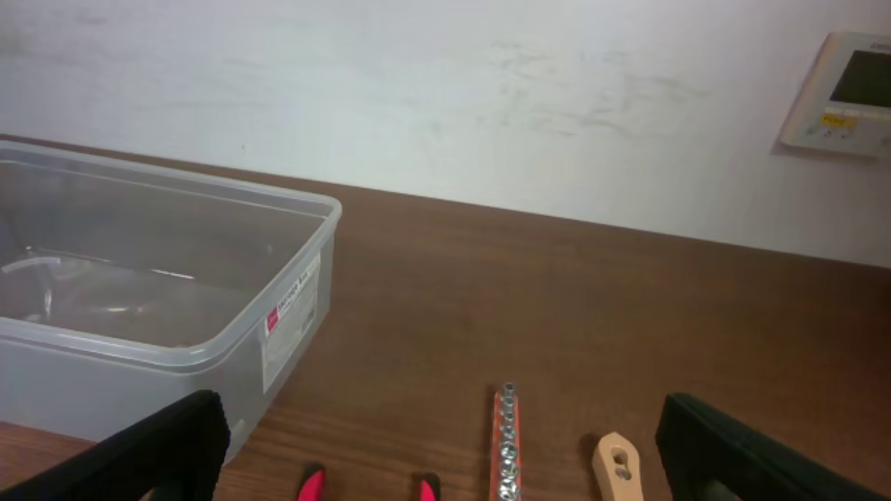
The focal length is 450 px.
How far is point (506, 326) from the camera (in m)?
0.403
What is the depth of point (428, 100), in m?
0.573
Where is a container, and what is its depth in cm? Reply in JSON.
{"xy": [164, 263], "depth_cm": 40.4}
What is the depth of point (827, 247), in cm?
59.6
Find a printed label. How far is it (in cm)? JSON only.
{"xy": [288, 319], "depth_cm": 27.9}
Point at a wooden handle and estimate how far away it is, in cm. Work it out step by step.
Location: (617, 458)
Edges: (594, 469), (638, 465)
Size in the image = √((638 - 594)² + (469 - 465)²) = 44 px
Actual size ≈ 2.6 cm
Depth = focal length × actual size / size in the image = 450 × 2.6 / 44 = 26.6 cm
